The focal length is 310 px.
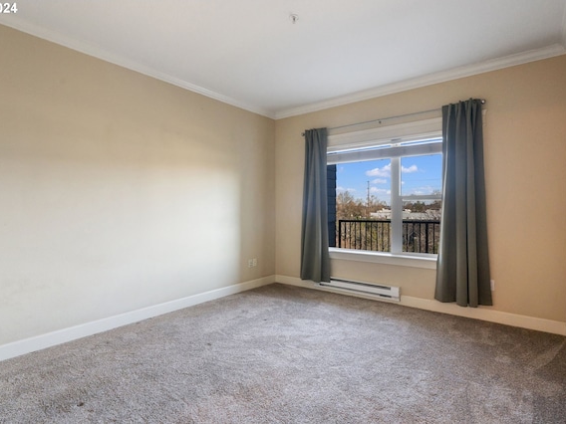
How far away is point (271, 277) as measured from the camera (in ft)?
15.7

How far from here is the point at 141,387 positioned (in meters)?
1.99

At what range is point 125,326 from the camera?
3.03 meters

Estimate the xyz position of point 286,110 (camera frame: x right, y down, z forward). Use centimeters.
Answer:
(6, -152, 462)

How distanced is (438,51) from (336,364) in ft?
9.46

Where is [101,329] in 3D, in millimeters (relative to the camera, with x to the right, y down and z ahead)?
(-1692, 1101, 2910)

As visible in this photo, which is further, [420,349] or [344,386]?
[420,349]

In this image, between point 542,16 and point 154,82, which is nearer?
point 542,16

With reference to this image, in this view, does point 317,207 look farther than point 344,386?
Yes

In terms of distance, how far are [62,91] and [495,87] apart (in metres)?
4.05

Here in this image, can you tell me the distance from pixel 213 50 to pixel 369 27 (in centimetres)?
141

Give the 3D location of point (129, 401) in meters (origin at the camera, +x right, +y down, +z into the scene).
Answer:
(-0.91, 1.13, 1.85)

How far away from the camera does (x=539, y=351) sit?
93.2 inches

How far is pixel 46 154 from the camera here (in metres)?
2.62

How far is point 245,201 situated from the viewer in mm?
4391

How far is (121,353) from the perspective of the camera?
246 centimetres

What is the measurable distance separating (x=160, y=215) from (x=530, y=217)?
3.72 m

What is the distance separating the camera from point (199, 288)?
3790 millimetres

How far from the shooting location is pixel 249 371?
7.13ft

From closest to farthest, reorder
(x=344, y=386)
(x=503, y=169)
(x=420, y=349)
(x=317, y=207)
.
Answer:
1. (x=344, y=386)
2. (x=420, y=349)
3. (x=503, y=169)
4. (x=317, y=207)

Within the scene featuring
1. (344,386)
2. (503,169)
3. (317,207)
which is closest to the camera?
(344,386)

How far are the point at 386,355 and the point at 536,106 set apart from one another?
8.70 feet

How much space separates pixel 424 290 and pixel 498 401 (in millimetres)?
1714
